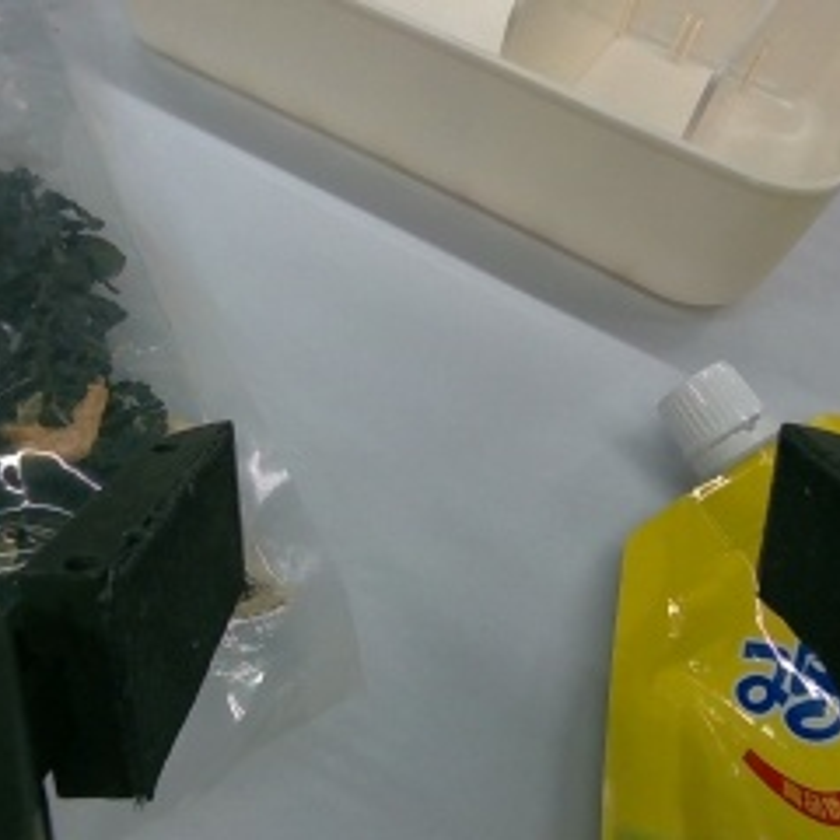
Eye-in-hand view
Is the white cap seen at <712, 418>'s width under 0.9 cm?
no

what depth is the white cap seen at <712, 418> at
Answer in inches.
6.4 in

